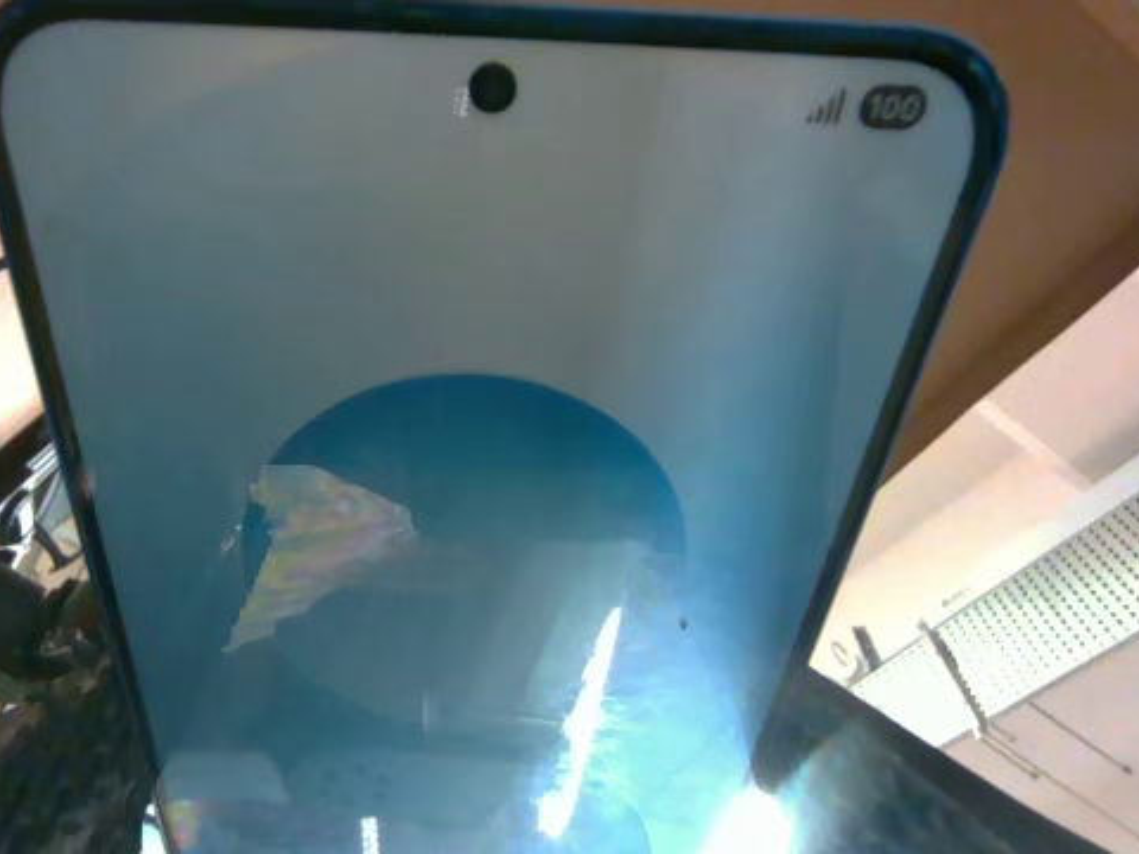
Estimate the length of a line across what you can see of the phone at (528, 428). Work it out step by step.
Physical size ≈ 7.9 cm
Opposite edges: (53, 426), (893, 430)
Size in pixels = sqrt((893 - 53)^2 + (430 - 426)^2) = 840 px
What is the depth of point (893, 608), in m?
2.924
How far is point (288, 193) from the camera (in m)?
0.062
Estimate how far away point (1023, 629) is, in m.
2.724
